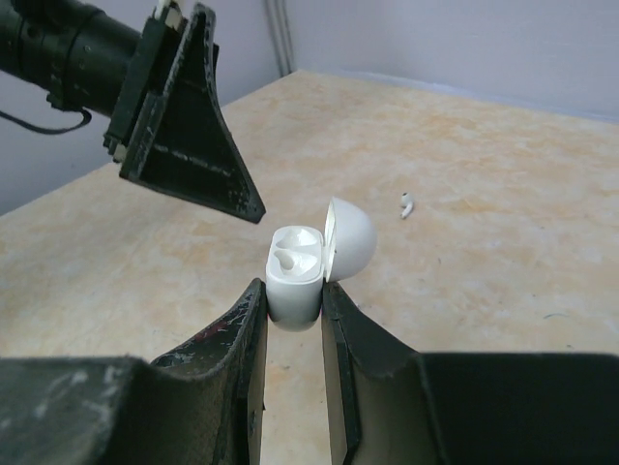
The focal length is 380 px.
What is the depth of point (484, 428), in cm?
3.1
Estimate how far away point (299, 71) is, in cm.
86.8
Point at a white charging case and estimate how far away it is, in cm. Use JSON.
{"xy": [306, 259], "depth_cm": 13.7}
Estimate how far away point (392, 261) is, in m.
0.375
